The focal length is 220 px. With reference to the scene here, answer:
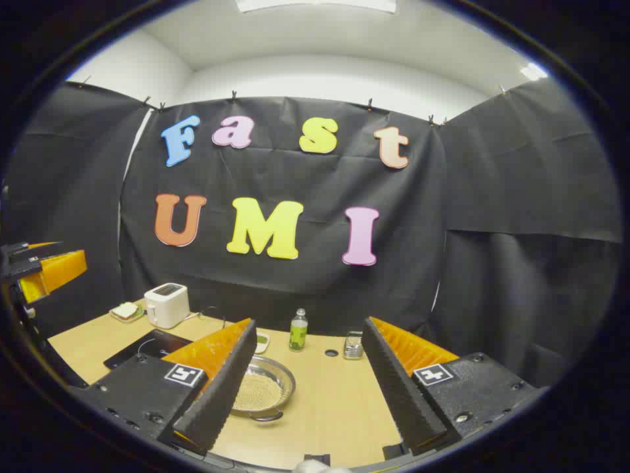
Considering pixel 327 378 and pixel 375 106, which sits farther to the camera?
pixel 375 106

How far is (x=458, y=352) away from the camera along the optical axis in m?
0.65

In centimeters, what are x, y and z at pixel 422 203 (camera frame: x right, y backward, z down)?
(58.0, -101.5, -20.1)

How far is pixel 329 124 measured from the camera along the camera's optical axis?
106.0cm

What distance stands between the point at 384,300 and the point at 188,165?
53.40 inches

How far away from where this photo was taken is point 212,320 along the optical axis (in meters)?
0.82

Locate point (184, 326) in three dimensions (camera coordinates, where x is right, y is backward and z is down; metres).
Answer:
(-0.569, -0.709, 0.443)

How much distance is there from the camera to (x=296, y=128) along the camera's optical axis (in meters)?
1.05

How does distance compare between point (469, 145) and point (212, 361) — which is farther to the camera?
point (469, 145)

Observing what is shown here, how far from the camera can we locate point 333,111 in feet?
3.50

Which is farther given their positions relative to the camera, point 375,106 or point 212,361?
point 375,106

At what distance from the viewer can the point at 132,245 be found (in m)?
0.88

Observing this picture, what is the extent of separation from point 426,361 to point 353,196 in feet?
3.31

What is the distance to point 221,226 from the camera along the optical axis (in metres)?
0.98

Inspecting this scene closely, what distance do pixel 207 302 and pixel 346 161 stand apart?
1.11 m

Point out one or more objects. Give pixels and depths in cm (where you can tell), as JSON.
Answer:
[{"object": "green bottle", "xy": [298, 330], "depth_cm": 69.8}, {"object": "short handle", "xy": [265, 415]}, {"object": "cooktop", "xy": [147, 347], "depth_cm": 42.8}, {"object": "small glass jar", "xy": [353, 347]}, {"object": "white toaster", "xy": [167, 305], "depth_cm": 64.8}]

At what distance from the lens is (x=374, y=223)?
1013 millimetres

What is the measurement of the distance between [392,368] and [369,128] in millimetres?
1300
